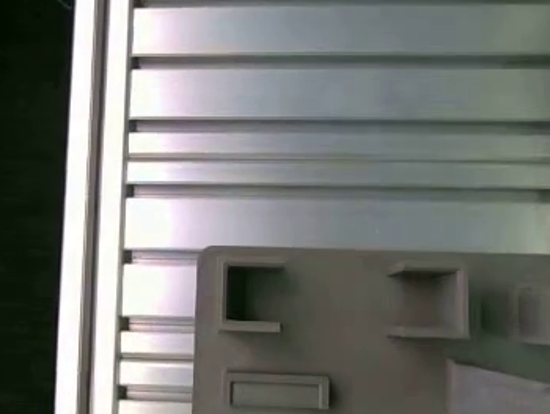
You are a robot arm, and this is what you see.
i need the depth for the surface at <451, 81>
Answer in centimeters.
about 38.2 cm
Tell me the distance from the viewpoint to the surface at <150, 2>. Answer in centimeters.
about 39.3 cm
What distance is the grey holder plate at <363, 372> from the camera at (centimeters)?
about 34.7 cm
